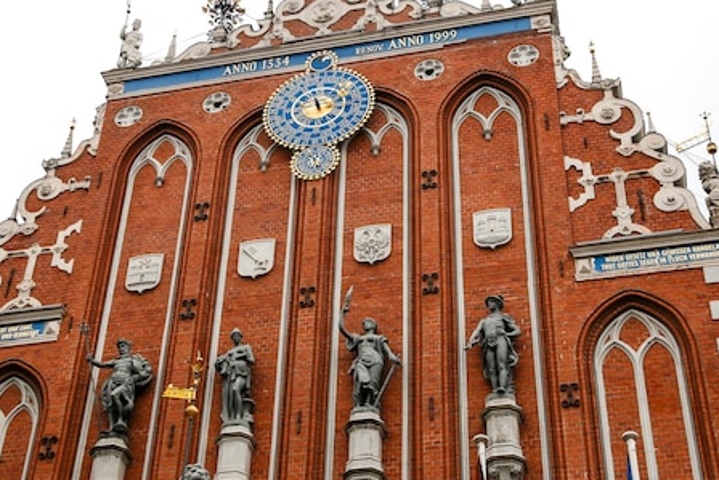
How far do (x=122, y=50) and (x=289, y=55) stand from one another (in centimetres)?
269

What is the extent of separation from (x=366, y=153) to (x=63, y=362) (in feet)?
15.1

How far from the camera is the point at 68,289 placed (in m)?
15.3

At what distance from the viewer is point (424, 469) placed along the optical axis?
1273 centimetres

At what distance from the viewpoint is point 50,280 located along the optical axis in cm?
1553

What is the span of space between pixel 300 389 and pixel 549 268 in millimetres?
3111

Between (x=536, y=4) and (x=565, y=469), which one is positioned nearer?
(x=565, y=469)

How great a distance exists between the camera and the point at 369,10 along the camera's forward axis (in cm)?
1711

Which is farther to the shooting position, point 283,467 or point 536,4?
point 536,4

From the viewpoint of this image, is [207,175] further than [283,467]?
Yes

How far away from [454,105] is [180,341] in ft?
15.3

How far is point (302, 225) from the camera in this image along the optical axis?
15.1 metres

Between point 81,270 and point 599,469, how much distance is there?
22.9 feet

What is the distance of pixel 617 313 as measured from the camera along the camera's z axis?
13.4 meters

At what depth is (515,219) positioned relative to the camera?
1441 centimetres

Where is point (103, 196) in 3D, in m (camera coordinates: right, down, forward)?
(-3.40, -0.58, 16.14)

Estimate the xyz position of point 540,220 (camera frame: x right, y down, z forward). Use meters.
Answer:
(2.11, -0.23, 14.25)

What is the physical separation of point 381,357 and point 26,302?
487 cm

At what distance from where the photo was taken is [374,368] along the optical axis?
13309mm

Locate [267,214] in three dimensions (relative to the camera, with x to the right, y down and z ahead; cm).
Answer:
(-118, -33, 1551)

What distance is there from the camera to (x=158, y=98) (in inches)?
673
